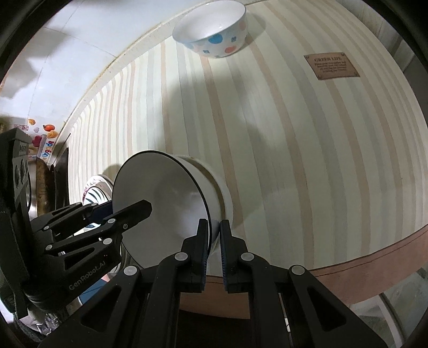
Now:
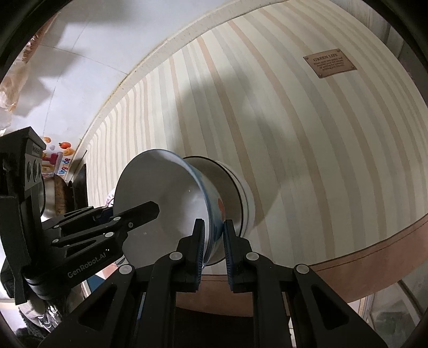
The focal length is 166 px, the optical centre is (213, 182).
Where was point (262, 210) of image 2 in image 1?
[241, 214]
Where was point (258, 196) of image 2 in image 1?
[238, 198]
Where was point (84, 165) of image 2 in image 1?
[67, 148]
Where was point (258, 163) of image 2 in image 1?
[241, 163]
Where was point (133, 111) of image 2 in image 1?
[118, 96]
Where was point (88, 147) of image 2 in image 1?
[72, 130]
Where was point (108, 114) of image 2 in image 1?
[94, 97]
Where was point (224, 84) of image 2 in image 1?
[214, 75]
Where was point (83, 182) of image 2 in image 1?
[64, 166]
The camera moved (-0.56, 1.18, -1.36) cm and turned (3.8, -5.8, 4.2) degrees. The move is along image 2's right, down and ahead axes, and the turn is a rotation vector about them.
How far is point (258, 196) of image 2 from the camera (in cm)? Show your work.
In image 1: (238, 198)
Lens distortion: small
Corrected for the turn = (238, 198) rotated by (-3.8, 5.8, -4.2) degrees = (257, 207)
Shift in y = 207 - 196 = 11 px
Pixels from centre = 207 - 182 = 25 px
Depth = (focal length * move down - pixels from centre * move ahead) / shift = (166 * 1.18 - 25 * (-1.36)) / 11 = (195.88 - (-34)) / 11 = 229.88 / 11 = 20.9 cm
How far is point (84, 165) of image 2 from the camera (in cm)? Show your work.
In image 1: (67, 148)
Lens distortion: too large to triangulate
Depth: about 56.3 cm
